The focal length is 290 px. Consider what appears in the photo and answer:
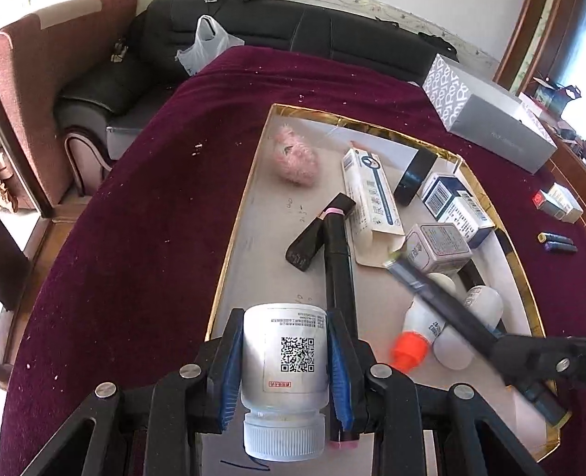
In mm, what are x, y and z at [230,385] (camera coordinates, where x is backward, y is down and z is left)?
(-77, 45, 19)

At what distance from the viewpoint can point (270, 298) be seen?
0.547 feet

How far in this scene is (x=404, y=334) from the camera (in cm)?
15.8

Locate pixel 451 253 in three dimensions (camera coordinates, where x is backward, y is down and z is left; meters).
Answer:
(-0.180, 0.010, -0.113)

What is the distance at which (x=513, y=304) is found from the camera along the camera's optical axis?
7.04 inches

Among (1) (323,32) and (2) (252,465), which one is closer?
(2) (252,465)

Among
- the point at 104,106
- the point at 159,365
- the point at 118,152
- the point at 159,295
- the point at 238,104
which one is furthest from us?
the point at 118,152

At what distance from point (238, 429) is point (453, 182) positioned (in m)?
0.269

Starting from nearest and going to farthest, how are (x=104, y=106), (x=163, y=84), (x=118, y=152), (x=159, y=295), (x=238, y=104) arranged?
(x=159, y=295), (x=238, y=104), (x=104, y=106), (x=118, y=152), (x=163, y=84)

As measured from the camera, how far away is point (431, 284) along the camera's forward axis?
0.444 ft

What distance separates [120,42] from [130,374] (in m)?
1.525

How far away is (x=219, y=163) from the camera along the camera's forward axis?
0.241 meters

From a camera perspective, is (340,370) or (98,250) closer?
(340,370)

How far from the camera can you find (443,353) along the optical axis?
150 millimetres

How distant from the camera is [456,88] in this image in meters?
0.398

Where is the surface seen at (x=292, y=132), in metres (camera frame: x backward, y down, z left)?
(-0.231, -0.090, 0.000)

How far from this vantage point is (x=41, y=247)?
1.357ft

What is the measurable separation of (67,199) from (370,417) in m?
1.501

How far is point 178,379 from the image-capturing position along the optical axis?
0.071m

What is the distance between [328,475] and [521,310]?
7.41 inches

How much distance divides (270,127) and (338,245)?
0.456 ft

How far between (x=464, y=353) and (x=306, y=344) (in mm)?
117
